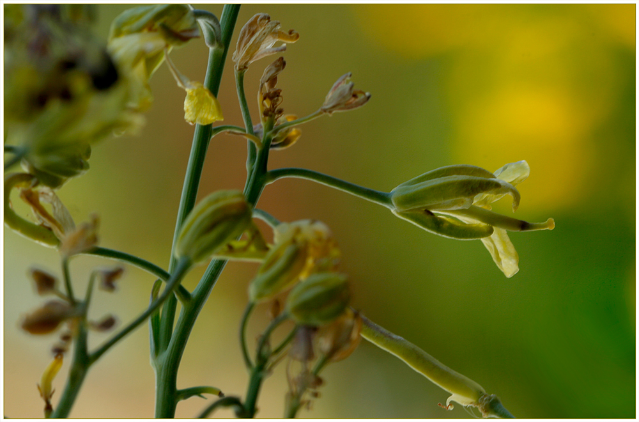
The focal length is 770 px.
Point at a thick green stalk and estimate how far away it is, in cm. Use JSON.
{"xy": [185, 206], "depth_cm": 7.5}
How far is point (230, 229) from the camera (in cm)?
6.1
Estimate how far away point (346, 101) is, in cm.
7.3
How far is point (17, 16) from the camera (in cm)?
6.0
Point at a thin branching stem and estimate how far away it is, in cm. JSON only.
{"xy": [332, 183], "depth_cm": 7.2}
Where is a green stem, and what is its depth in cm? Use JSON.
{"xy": [197, 158], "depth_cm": 7.6}
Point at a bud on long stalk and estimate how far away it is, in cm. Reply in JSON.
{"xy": [213, 225], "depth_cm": 6.1}
